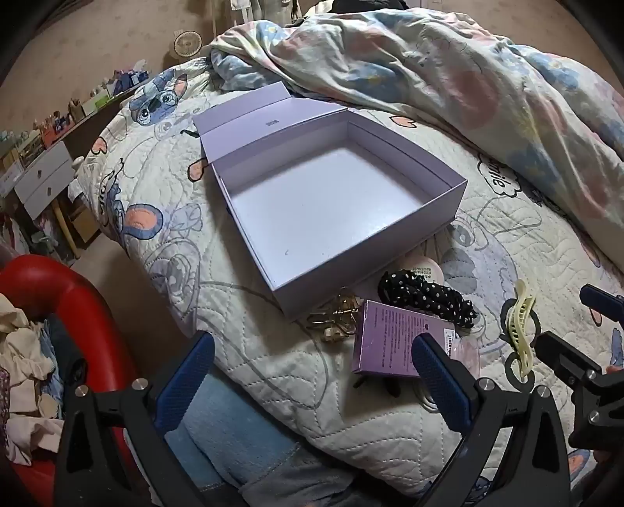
Range to point (x=431, y=265)?
A. 30.0 cm
B. 21.0 cm
C. 61.0 cm
D. 42.8 cm
Answer: B
Point (x=389, y=160) and point (x=200, y=123): which is further from the camera?
A. point (x=200, y=123)
B. point (x=389, y=160)
Answer: A
Point (x=311, y=221) from point (x=200, y=123), distance?
A. 66.6 cm
B. 37.9 cm
Answer: B
Compare the depth of point (x=313, y=404) and point (x=311, y=221). Which is farther?
A. point (x=313, y=404)
B. point (x=311, y=221)
Answer: B
